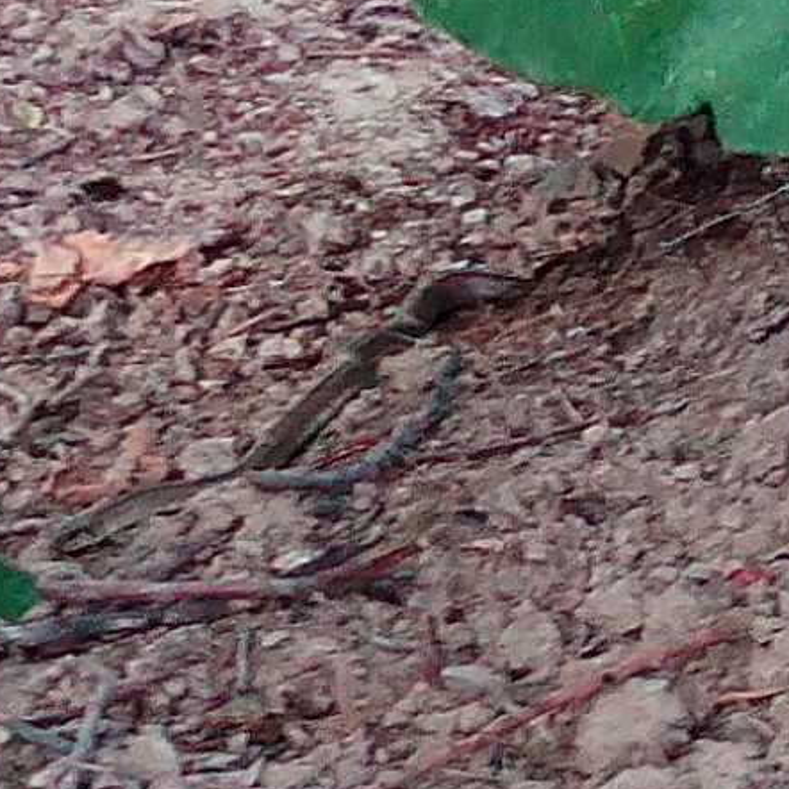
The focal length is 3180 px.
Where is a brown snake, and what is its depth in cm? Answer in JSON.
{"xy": [318, 413], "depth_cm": 182.8}
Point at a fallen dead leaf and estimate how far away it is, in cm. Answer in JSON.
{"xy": [99, 263], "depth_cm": 202.6}
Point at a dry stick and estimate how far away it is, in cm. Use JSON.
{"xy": [545, 709], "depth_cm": 155.6}
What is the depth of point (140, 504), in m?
1.78
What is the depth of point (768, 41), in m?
1.29
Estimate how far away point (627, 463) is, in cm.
169.4
